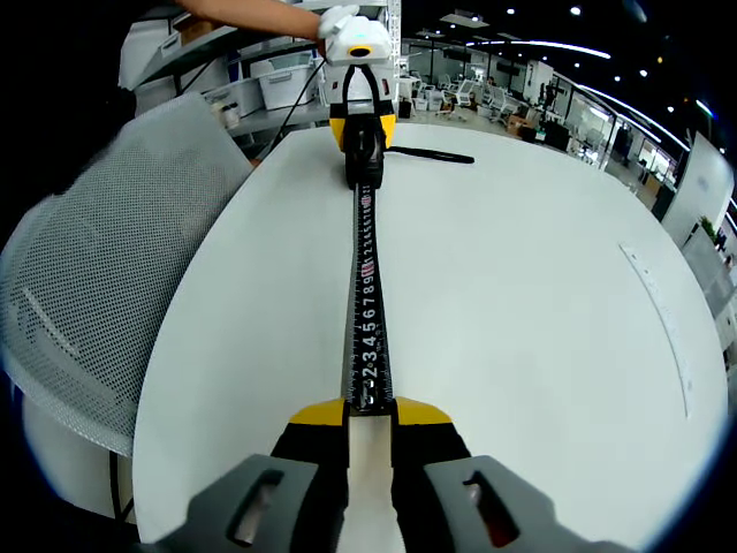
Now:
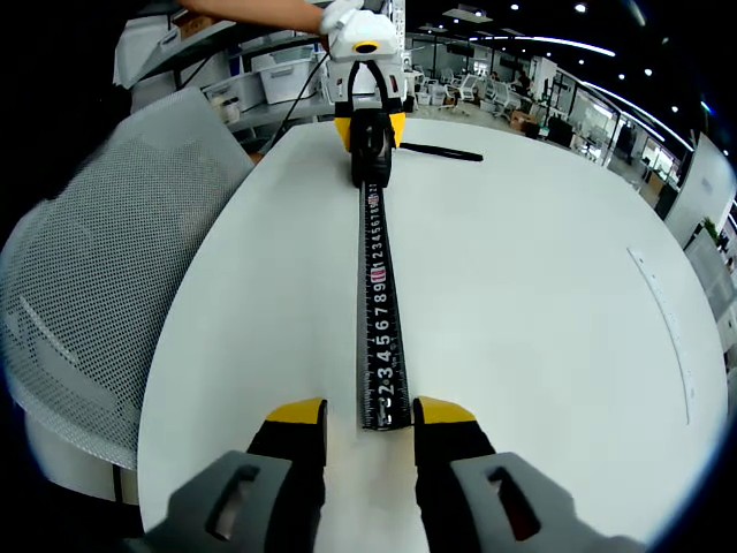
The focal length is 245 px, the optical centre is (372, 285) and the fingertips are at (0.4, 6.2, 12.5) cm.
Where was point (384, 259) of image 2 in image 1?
[373, 254]
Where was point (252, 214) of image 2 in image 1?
[250, 218]
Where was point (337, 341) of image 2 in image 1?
[329, 335]
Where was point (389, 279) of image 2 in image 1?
[377, 272]
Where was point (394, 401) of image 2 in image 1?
[378, 400]
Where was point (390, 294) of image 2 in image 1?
[377, 285]
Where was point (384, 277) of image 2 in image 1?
[372, 270]
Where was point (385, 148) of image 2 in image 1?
[376, 150]
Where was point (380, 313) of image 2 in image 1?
[368, 303]
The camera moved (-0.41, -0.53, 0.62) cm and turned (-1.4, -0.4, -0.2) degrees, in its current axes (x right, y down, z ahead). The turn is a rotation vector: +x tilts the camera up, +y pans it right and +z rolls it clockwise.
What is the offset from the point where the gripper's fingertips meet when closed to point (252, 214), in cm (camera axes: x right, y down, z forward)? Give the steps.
Match in image 1: (250, 218)
Lens distortion: too large to triangulate
Depth by eye: about 24.3 cm
Right of the camera: about -13.3 cm
Down from the camera: about -7.9 cm
From the fingertips = (right, down, depth) - fingertips = (-13.3, -7.9, 24.3) - (0.4, 6.2, 12.5) = (-13.7, -14.1, 11.8) cm
Is that point where the fingertips would close? no
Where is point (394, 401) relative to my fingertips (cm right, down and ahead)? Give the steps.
Match in image 1: (378, 400)
Lens distortion: too large to triangulate
Depth by eye: about 11.7 cm
Right of the camera: about 1.2 cm
Down from the camera: about 6.0 cm
From the fingertips = (right, down, depth) - fingertips = (1.2, 6.0, 11.7) - (0.4, 6.2, 12.5) = (0.8, -0.2, -0.8) cm
Is that point where the fingertips would close? yes
